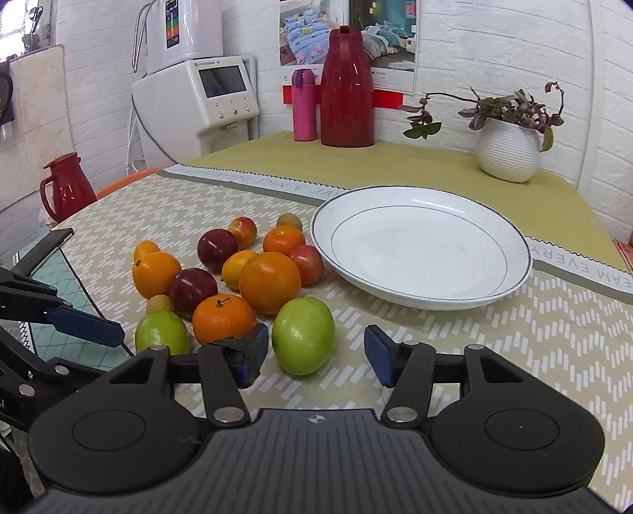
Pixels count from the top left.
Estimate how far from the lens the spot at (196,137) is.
75.6 cm
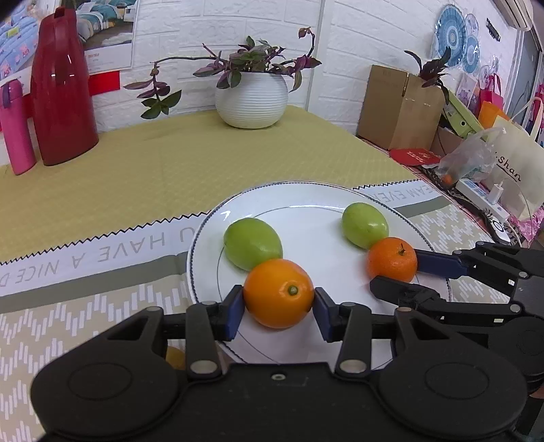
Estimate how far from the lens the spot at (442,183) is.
60.1 cm
